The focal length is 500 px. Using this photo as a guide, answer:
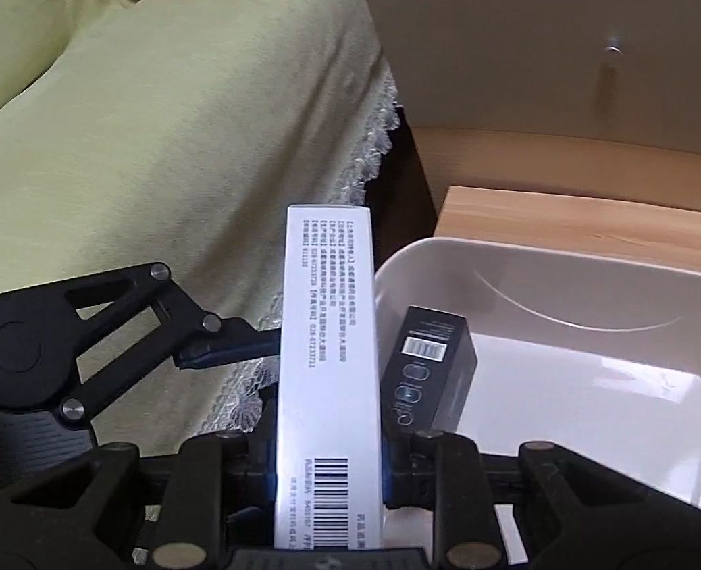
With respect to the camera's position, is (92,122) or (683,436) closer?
(683,436)

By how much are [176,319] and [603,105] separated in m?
0.36

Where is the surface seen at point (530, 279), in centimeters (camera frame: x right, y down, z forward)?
(12.2, -0.4, 32.4)

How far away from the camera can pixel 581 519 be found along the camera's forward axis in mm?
62

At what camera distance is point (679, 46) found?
0.899ft

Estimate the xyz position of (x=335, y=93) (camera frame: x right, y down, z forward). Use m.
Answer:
(-0.017, -0.234, 0.580)

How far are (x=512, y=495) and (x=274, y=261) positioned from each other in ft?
1.50

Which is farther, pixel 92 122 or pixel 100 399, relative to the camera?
pixel 92 122

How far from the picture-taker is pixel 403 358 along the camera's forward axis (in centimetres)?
32.7

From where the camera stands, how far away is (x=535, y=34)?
0.33m

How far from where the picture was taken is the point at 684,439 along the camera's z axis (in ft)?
0.96

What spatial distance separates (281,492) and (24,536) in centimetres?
5.3

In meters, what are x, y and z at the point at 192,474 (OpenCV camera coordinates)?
(-0.026, 0.032, 0.076)

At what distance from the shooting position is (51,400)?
135 mm

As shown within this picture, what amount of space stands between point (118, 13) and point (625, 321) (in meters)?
0.96

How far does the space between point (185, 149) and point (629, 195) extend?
0.41m

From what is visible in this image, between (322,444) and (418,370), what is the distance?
0.23m

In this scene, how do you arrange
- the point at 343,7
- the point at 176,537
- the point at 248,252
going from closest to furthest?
the point at 176,537
the point at 248,252
the point at 343,7

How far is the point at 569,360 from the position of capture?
14.04 inches

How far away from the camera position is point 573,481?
0.254 feet

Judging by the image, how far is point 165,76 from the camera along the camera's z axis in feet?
1.44

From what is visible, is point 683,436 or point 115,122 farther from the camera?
point 115,122

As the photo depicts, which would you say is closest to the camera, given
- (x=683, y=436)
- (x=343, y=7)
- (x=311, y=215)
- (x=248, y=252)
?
(x=311, y=215)
